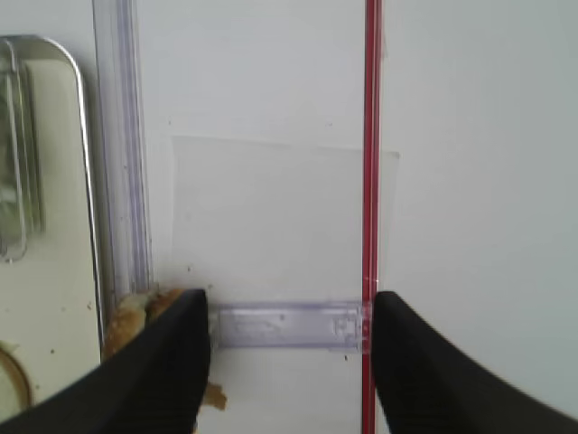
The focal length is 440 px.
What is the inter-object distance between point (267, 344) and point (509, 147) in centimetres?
21.9

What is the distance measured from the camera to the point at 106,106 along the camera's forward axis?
300 mm

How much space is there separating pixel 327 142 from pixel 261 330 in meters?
0.144

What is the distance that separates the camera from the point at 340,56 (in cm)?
29.4

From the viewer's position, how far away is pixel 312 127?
301 mm

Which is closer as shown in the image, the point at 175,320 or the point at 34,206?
the point at 175,320

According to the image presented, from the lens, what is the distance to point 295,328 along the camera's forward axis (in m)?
0.322

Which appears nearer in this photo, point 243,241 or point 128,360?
point 128,360

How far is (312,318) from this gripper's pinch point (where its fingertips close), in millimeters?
208

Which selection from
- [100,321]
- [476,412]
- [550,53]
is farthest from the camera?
[100,321]

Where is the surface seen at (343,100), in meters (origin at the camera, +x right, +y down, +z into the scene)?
(0.035, -0.069, 0.298)

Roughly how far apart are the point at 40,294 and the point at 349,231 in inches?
8.92

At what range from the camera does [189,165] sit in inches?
12.03

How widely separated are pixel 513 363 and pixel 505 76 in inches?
8.00

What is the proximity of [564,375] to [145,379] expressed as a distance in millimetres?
348

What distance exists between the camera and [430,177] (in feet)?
0.999

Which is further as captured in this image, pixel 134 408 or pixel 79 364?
pixel 79 364

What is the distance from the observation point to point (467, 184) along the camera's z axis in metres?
0.305

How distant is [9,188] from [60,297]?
0.284ft

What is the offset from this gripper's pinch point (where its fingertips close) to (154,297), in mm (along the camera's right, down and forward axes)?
(-88, 28, 168)

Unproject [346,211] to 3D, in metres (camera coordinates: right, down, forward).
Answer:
(0.038, 0.005, 0.309)

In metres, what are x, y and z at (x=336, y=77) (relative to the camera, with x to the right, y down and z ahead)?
(0.030, -0.084, 0.296)

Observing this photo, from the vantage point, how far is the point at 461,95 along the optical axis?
0.972ft

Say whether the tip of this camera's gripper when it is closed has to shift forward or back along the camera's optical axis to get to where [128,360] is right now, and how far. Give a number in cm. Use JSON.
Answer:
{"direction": "back", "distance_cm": 3.7}

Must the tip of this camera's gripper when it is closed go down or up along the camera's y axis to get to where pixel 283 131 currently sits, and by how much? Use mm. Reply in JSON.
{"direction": "up", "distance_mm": 82}

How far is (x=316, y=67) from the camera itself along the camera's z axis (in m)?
0.295

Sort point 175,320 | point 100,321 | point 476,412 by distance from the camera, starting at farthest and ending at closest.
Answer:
point 100,321, point 175,320, point 476,412
